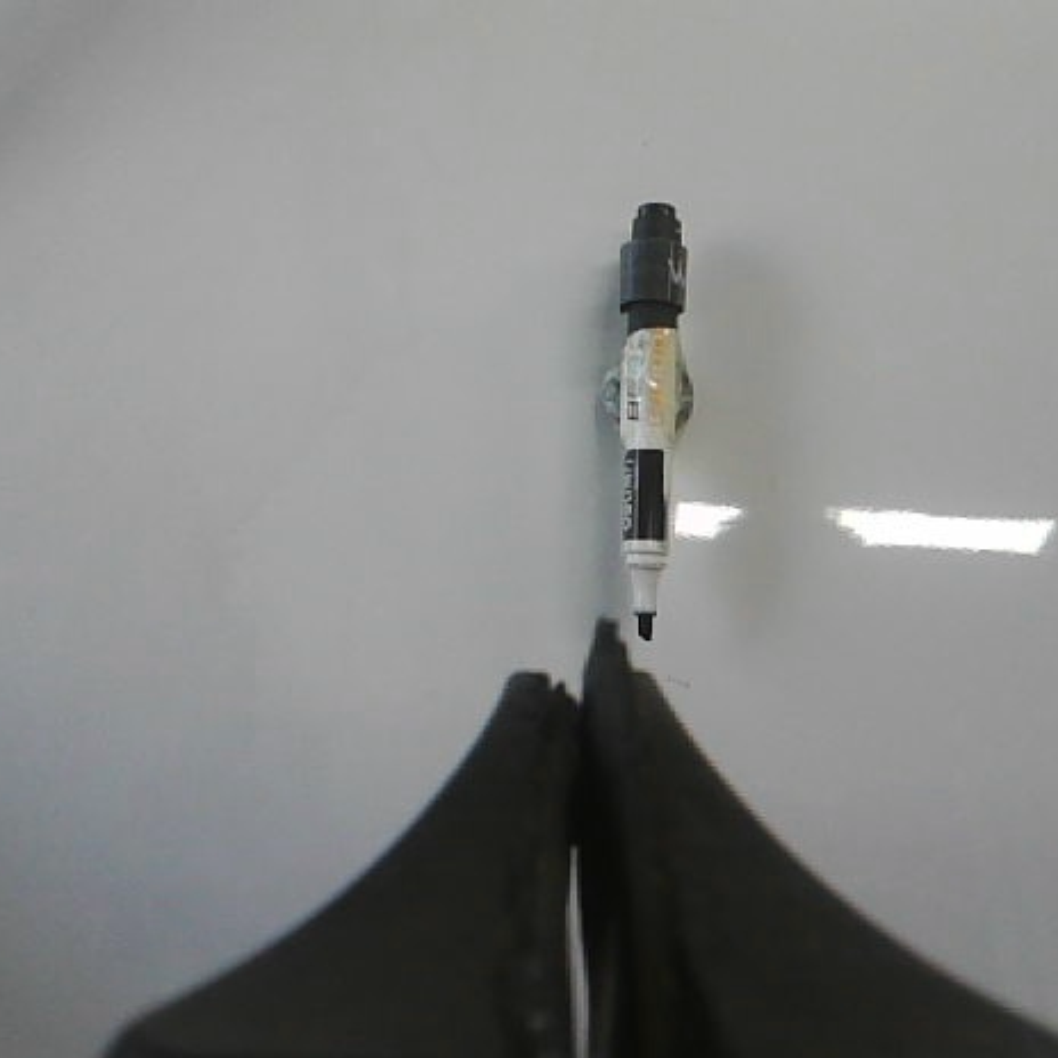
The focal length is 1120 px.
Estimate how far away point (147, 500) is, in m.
0.369
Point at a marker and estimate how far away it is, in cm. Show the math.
Position in the image: (653, 261)
Opposite edges: (649, 639), (656, 204)
Apparent span = √((656 − 649)² + (639 − 204)²) = 435 px
Actual span ≈ 13.6 cm
Depth = focal length × actual span / apparent span = 1120 × 13.6 / 435 = 35.0 cm
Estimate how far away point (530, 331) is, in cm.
37.4
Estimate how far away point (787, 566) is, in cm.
36.3
